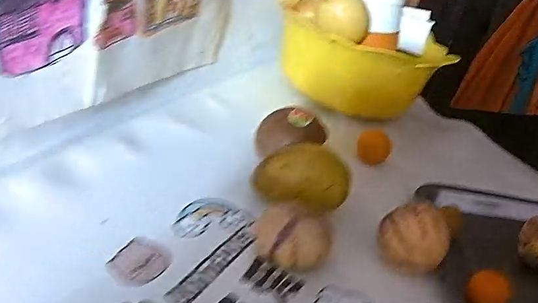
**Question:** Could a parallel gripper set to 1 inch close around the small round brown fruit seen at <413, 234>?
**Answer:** no

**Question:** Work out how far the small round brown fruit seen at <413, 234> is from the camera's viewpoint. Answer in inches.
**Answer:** 13.1

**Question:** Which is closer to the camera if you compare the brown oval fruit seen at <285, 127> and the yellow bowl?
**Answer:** brown oval fruit

